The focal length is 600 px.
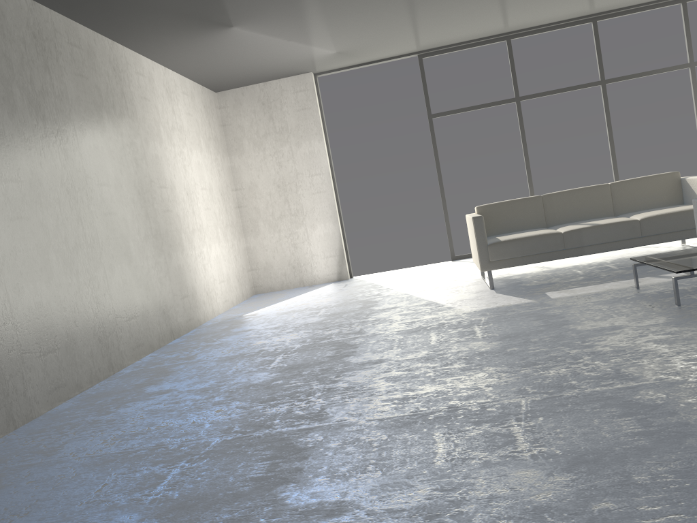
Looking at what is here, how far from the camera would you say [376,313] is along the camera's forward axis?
15.2 feet

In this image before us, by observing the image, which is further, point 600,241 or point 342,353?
point 600,241

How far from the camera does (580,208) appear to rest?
5186 mm

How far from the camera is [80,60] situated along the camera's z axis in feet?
14.3

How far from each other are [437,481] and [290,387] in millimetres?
1369

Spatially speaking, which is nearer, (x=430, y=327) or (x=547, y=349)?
(x=547, y=349)

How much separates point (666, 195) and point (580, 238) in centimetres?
107

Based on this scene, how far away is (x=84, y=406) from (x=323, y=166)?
177 inches

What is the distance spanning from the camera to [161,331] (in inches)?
192

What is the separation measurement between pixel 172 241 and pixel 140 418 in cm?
269

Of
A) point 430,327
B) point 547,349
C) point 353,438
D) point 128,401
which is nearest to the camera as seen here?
point 353,438

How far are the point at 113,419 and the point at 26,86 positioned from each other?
2.13 m

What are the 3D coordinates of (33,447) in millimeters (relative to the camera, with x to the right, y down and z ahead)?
(-1435, 849, 2751)

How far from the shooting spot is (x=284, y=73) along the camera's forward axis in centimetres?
698

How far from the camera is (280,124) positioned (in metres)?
7.23

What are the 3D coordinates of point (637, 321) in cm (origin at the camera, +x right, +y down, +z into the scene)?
(147, 30, 307)

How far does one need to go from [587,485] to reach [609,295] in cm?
249

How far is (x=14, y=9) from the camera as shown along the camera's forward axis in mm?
3690

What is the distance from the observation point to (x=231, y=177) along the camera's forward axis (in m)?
7.33

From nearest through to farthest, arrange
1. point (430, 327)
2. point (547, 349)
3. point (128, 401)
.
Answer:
point (547, 349) → point (128, 401) → point (430, 327)

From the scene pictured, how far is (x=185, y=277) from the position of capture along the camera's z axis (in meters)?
5.53

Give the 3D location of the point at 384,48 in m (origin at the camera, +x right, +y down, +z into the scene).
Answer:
(0.40, -2.34, 6.63)

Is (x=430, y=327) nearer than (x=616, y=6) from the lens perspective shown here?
Yes
